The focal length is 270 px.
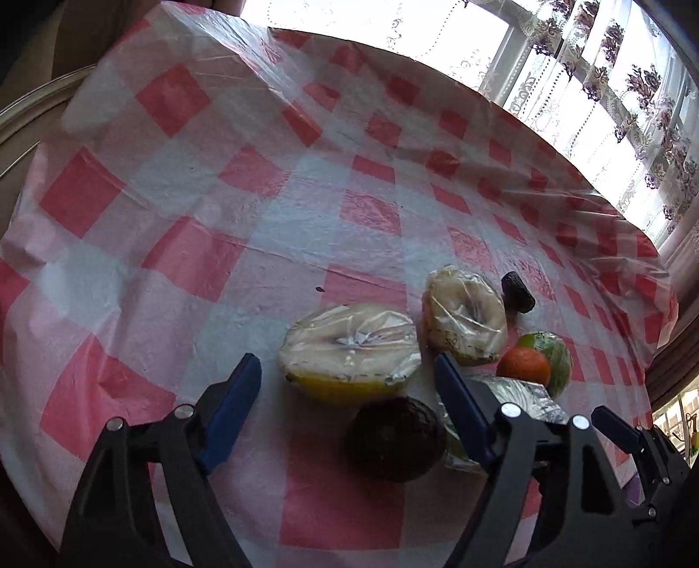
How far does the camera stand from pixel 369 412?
107mm

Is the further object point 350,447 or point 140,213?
point 140,213

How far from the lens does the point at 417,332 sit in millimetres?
167

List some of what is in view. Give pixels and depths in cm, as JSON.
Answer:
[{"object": "dark round fruit", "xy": [396, 439], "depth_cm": 9.6}]

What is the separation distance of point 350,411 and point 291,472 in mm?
42

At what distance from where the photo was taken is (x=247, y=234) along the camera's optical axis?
0.18 m

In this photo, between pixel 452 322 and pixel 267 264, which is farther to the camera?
pixel 267 264

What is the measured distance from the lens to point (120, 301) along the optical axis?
0.11m

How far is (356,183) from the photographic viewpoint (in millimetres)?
274

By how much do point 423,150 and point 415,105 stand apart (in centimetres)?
10.2

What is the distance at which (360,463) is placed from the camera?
0.326ft

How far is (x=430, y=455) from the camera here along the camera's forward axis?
0.09 m

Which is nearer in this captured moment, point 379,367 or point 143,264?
point 379,367

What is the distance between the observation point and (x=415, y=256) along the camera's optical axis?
219 millimetres

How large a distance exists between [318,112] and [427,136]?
0.643 ft

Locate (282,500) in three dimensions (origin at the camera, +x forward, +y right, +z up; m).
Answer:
(0.084, -0.028, -0.089)

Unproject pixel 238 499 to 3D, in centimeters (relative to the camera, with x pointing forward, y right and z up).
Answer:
(7.8, -4.5, -8.7)

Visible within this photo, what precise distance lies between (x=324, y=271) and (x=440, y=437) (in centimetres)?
12.3
